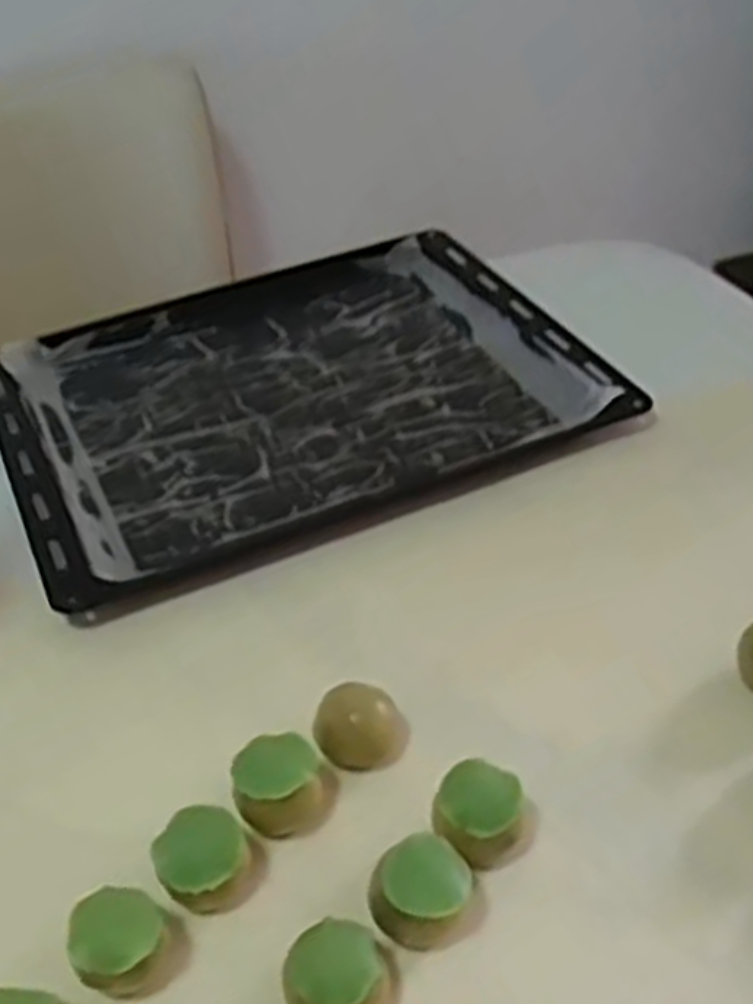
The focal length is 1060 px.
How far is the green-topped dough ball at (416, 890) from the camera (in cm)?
45.0
